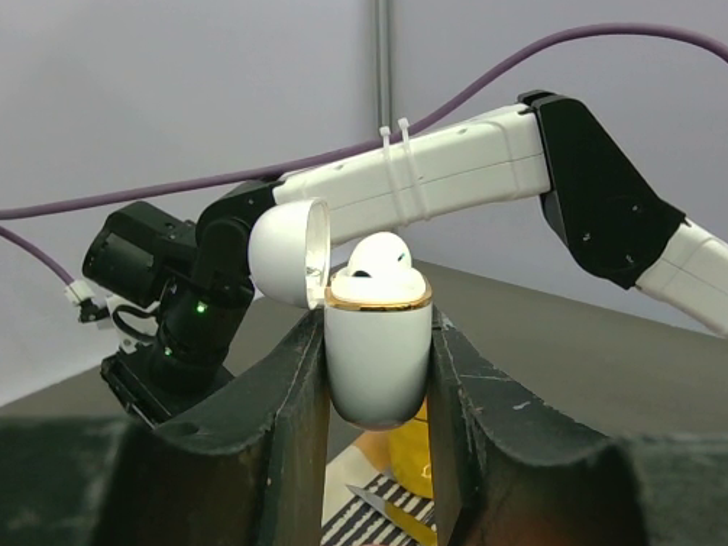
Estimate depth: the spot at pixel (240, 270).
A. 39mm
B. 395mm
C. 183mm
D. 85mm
B
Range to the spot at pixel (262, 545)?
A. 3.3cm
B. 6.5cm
B
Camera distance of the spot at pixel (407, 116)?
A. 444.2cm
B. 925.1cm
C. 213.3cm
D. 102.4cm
D
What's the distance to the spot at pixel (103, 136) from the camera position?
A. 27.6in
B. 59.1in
A
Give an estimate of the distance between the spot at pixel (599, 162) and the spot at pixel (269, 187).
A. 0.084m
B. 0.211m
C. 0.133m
B
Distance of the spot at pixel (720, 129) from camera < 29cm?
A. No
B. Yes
A
